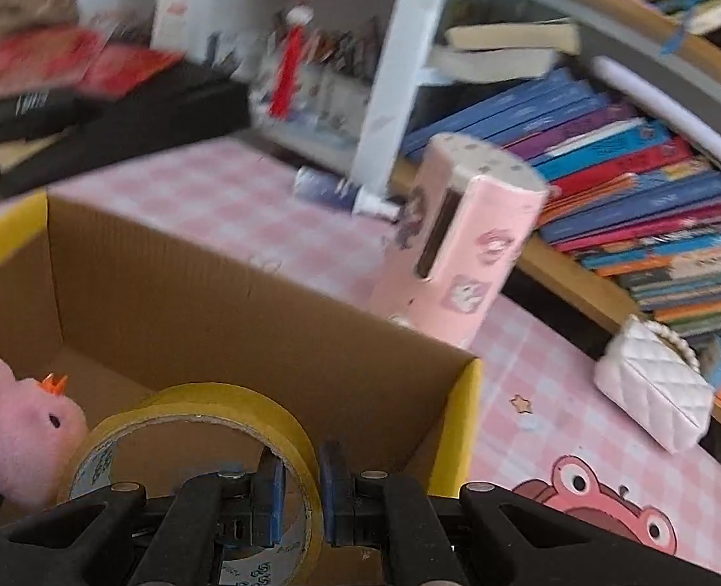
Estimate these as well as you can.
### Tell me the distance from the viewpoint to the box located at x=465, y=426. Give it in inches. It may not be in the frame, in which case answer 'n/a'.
Roughly 6.8 inches from the viewpoint.

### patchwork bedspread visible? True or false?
false

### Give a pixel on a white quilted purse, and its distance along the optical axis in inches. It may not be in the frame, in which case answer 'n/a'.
x=654, y=393, 14.1 inches

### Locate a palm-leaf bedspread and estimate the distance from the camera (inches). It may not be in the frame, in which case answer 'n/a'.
n/a

